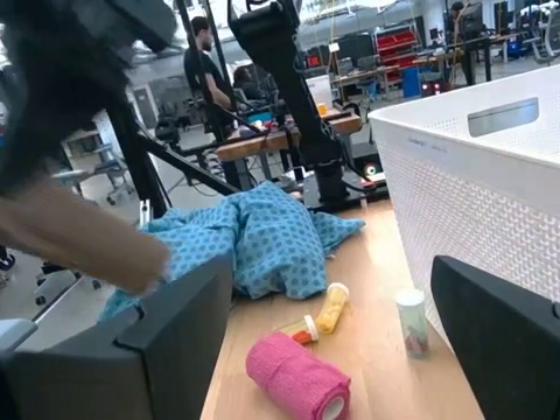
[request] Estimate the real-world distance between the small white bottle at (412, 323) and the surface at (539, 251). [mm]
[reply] 195 millimetres.
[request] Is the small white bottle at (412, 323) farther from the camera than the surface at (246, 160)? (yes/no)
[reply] No.
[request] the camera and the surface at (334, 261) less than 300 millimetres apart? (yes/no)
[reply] No.
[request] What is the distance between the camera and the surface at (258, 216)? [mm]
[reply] 542 millimetres.
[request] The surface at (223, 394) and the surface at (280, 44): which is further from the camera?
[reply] The surface at (280, 44).
